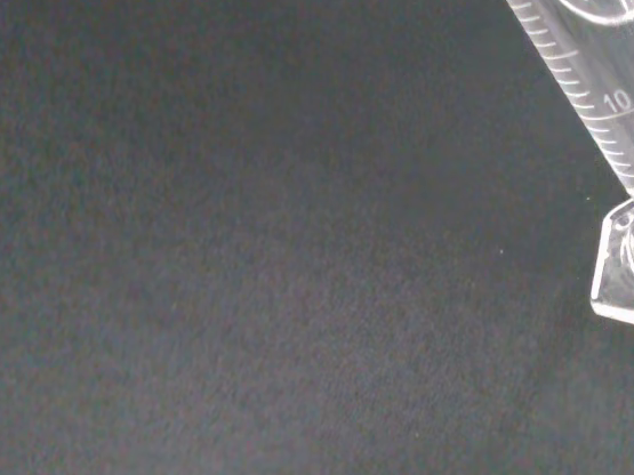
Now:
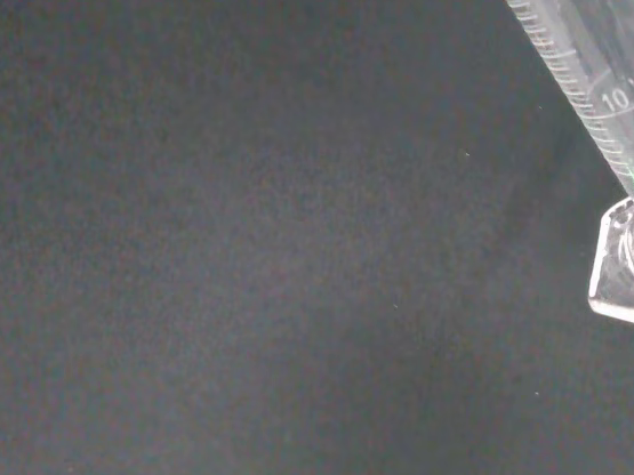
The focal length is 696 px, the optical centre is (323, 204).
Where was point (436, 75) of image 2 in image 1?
[461, 157]
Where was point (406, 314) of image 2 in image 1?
[430, 446]
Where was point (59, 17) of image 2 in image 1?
[42, 87]
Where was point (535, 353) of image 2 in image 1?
out of view
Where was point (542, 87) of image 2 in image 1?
[587, 173]
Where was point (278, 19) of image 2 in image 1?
[280, 92]
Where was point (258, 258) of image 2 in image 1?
[252, 367]
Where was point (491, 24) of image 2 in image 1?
[524, 101]
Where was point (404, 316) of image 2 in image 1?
[429, 449]
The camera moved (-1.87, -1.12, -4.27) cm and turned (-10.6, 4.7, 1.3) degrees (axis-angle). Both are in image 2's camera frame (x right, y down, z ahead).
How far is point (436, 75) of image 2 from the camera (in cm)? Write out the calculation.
Match in image 1: (461, 157)
Lens distortion: small
Corrected for the turn = (461, 157) rotated by (10.6, -4.7, -1.3) degrees = (403, 23)
Shift in y = 23 - 75 = -52 px
Pixels from centre = 23 - 204 = -181 px
Depth = (focal length * move down - pixels from centre * move ahead) / shift = (696 * (-1.12) - (-181) * (-4.27)) / (-52) = (-779.52 - 772.87) / (-52) = -1552.39 / (-52) = 29.9 cm
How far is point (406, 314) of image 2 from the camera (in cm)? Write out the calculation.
Match in image 1: (430, 446)
Lens distortion: small
Corrected for the turn = (430, 446) rotated by (10.6, -4.7, -1.3) degrees = (372, 306)
Shift in x = 372 - 406 = -34 px
Pixels from centre = 372 - 323 = 49 px
Depth = (focal length * move right - pixels from centre * move ahead) / shift = (696 * (-1.87) - 49 * (-4.27)) / (-34) = (-1301.52 - (-209.23)) / (-34) = -1092.29 / (-34) = 32.1 cm
